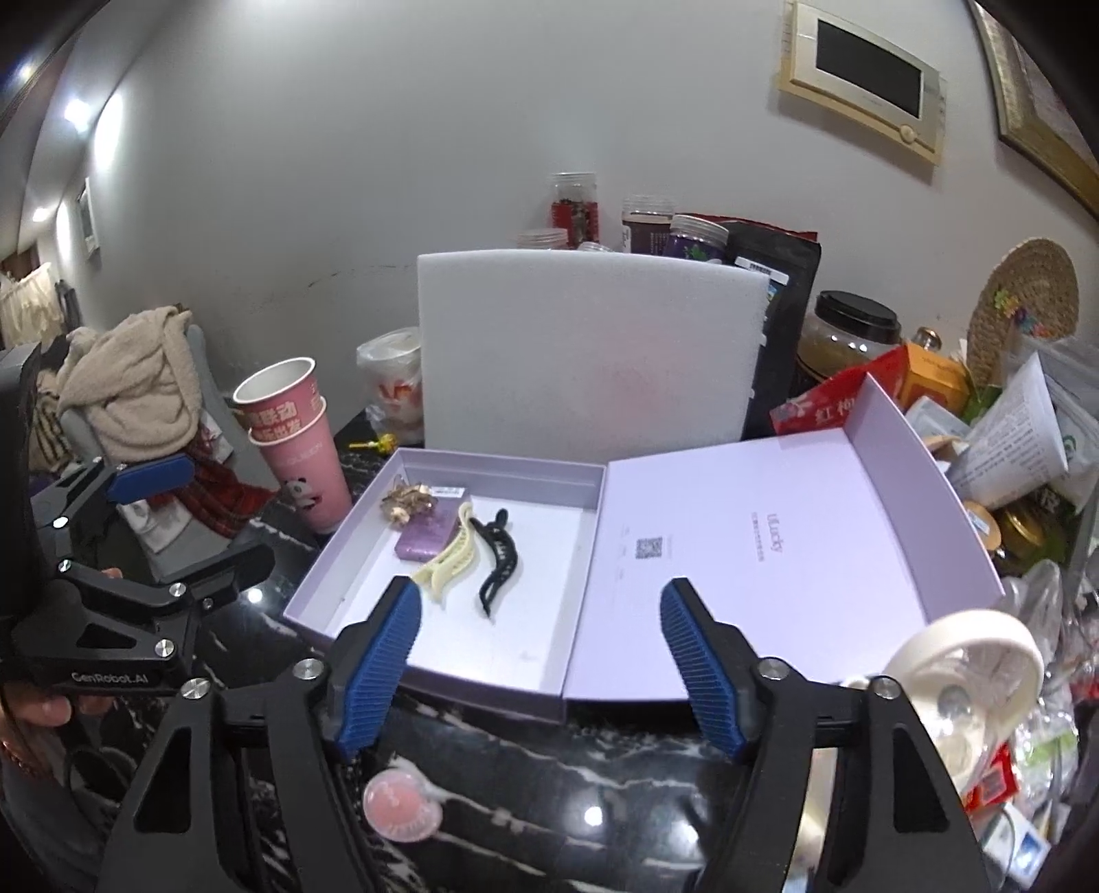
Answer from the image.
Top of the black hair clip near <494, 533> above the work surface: 2.4 cm
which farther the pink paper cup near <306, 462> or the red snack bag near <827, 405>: The pink paper cup
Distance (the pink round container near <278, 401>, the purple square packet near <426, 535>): 18.3 cm
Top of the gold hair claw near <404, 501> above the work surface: 4.9 cm
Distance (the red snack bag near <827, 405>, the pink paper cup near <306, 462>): 46.7 cm
